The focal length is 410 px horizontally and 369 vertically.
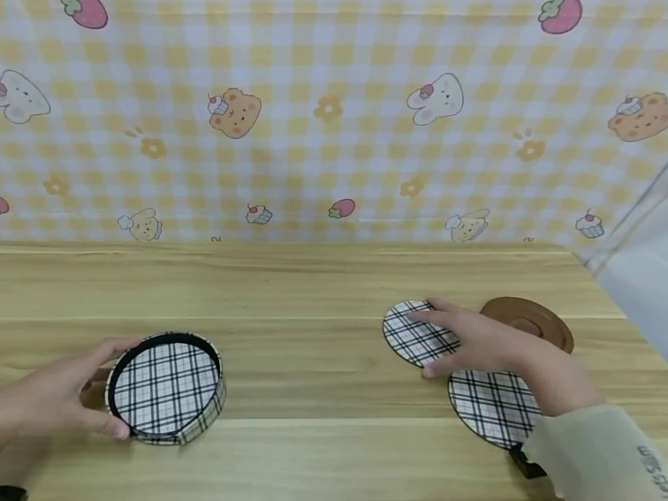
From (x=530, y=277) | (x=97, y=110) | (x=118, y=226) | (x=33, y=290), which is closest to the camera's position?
(x=97, y=110)

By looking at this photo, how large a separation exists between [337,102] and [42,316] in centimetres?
48.3

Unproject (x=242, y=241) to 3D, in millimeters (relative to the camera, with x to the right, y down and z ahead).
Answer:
(-146, -16, 641)

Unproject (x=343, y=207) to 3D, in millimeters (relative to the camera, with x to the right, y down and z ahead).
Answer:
(13, -71, 621)

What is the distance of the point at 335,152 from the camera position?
0.554 m

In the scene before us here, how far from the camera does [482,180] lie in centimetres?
63.0

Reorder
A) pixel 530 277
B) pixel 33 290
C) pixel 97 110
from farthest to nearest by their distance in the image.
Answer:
pixel 530 277 > pixel 33 290 > pixel 97 110

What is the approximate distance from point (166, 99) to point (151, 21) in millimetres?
93

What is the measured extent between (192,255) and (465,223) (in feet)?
1.408

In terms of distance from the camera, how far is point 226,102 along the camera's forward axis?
46.4 cm

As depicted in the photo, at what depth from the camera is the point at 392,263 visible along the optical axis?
2.128 ft

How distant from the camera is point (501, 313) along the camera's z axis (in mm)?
599

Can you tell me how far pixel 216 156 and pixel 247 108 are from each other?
0.086 metres

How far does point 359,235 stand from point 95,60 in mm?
445

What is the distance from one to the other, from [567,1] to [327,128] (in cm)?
28.8

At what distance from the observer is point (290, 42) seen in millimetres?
440

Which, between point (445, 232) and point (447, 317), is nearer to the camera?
point (447, 317)

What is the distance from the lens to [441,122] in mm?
555

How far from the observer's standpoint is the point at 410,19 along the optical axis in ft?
1.489

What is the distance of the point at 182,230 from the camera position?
60.9 centimetres

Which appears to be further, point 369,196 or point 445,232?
point 445,232

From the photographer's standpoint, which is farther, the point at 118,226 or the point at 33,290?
the point at 118,226

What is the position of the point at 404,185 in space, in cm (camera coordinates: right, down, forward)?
(10.0, -10.5, 61.4)
